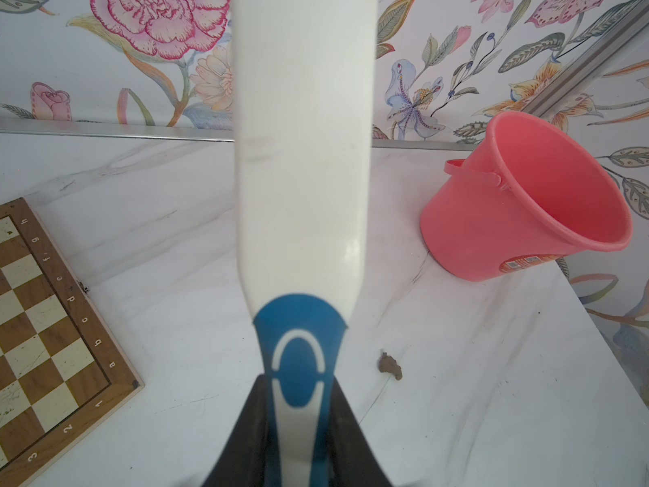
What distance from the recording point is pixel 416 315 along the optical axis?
42.7 centimetres

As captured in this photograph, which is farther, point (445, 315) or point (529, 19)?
point (529, 19)

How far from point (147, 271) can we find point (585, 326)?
28.89 inches

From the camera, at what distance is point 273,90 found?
0.06 metres

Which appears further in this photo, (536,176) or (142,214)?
(536,176)

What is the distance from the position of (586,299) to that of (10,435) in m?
0.91

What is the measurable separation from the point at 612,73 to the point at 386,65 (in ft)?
1.44

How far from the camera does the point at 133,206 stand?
33.7 centimetres

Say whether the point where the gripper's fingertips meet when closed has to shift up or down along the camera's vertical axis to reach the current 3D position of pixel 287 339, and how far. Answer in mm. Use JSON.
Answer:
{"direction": "up", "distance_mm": 28}

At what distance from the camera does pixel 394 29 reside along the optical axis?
430mm

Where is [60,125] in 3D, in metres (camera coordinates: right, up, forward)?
(-0.381, 0.159, 0.351)

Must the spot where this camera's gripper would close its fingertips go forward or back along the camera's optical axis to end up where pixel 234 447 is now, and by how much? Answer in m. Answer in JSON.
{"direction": "back", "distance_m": 0.041}

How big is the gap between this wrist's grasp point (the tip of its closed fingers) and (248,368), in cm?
24.6

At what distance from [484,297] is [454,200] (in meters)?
0.18

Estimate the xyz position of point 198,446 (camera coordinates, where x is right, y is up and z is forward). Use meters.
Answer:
(-0.127, -0.190, 0.265)

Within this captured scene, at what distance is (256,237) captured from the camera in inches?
2.44

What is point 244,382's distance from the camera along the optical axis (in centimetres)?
30.4

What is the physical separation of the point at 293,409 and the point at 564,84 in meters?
0.80

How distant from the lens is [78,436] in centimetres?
21.5

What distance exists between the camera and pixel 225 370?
30.1 centimetres

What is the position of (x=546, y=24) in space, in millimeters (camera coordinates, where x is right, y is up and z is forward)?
(372, 348, 497)

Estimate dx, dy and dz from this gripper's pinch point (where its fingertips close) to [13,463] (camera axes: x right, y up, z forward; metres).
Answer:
(-0.236, -0.115, 0.098)

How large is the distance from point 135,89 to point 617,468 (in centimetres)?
86.0

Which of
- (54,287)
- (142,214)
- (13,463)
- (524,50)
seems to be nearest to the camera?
(13,463)

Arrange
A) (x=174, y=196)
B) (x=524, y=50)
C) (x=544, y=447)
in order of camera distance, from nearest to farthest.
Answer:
(x=174, y=196)
(x=544, y=447)
(x=524, y=50)

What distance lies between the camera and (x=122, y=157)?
361 millimetres

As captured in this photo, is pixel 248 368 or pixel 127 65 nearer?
pixel 248 368
